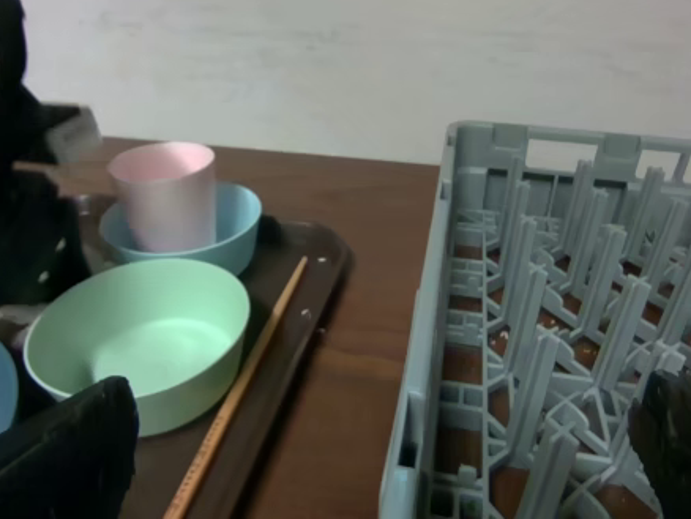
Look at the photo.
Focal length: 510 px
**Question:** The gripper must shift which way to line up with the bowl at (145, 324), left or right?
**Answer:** left

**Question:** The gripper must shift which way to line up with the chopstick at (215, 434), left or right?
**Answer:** left

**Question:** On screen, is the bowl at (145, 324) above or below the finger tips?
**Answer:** above

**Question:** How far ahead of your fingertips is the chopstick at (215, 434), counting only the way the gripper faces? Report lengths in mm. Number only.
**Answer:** 131

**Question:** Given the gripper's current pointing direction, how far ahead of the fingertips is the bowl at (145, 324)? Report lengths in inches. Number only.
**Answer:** 8.3

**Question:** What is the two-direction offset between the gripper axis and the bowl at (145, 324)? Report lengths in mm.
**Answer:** 155 left, 125 down

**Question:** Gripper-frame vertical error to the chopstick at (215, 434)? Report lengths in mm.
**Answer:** 141 down

